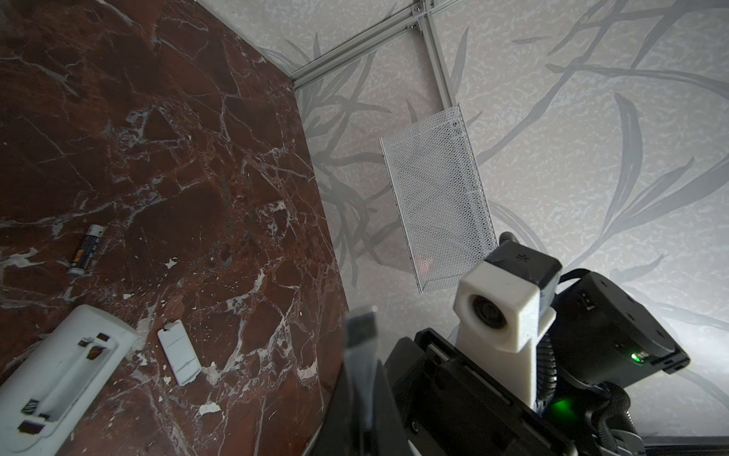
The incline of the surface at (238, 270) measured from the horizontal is 0 degrees.
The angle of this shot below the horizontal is 19 degrees.
